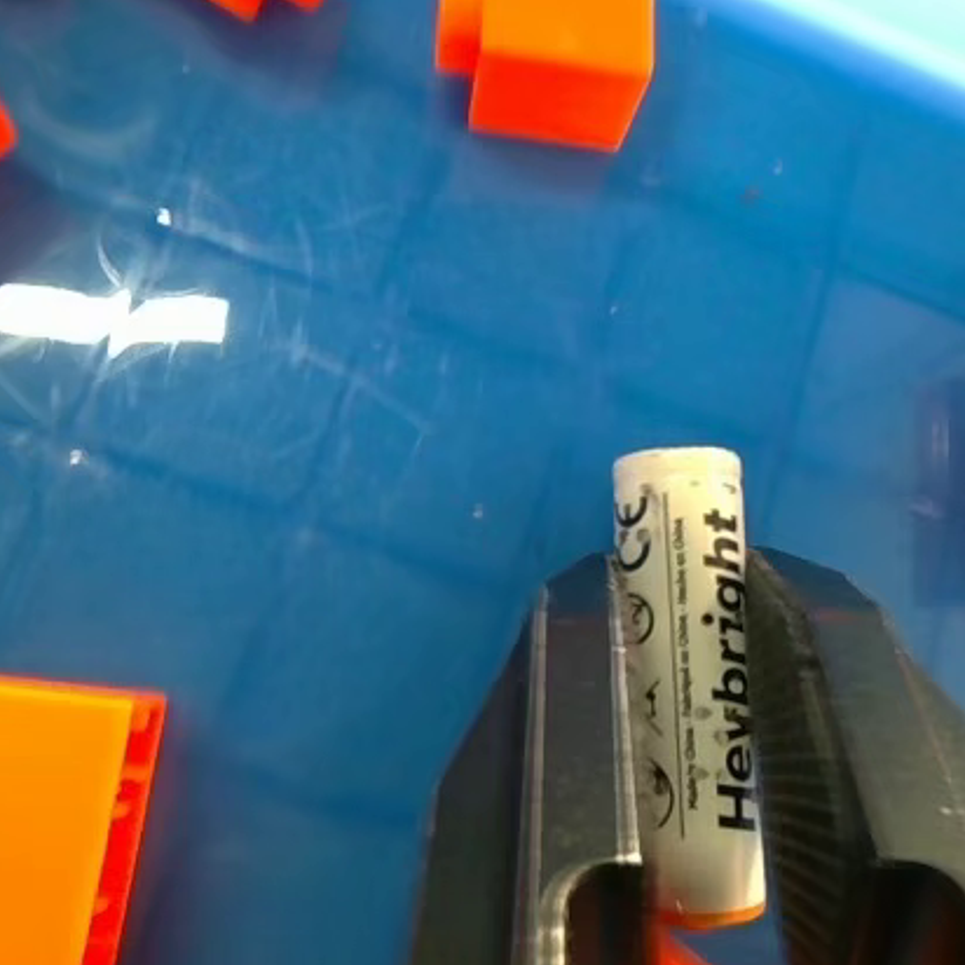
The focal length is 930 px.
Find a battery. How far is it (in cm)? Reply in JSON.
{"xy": [685, 673], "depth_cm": 9.4}
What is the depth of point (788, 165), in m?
0.144
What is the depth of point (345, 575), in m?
0.120
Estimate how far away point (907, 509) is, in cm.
13.4
